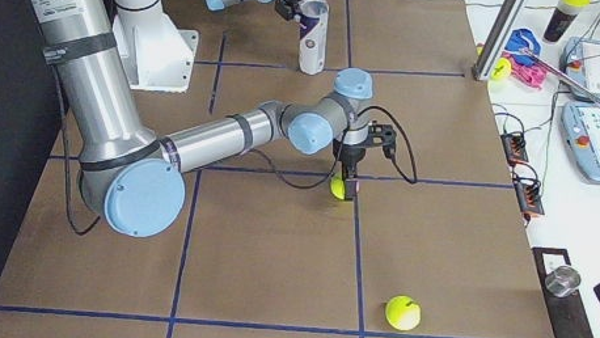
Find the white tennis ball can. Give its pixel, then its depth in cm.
(313, 11), 133.2 cm
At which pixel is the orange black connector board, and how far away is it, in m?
(527, 185), 1.304 m
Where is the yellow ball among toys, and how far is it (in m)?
(502, 70), 1.545 m
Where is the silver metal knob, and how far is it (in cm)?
(561, 282), 108.0 cm
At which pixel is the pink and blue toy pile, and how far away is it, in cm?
(527, 63), 161.0 cm
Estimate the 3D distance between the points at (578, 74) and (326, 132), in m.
1.144
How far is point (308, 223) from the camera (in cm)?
115.9
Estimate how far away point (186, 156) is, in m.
0.878
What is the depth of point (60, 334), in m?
1.007
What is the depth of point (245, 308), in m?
1.040
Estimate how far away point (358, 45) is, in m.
1.544
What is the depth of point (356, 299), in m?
1.052
